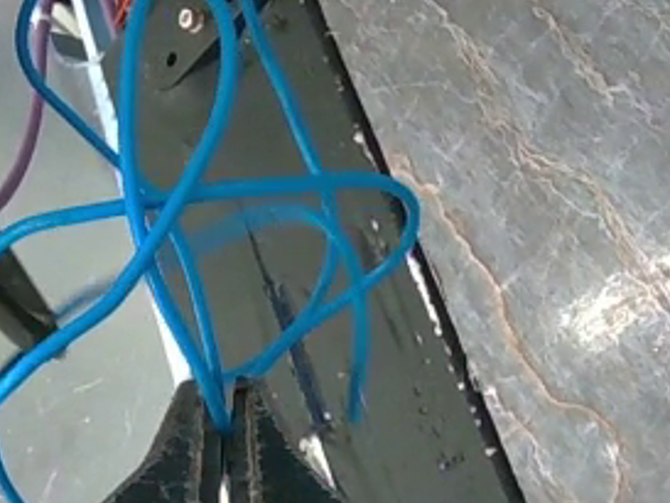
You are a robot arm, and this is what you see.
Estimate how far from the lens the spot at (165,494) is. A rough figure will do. Approx. 10 centimeters
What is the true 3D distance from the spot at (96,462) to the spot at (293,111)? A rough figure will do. Approx. 18 centimeters
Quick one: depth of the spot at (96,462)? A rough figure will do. Approx. 42 centimeters
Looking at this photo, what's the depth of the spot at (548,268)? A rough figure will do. Approx. 28 centimeters
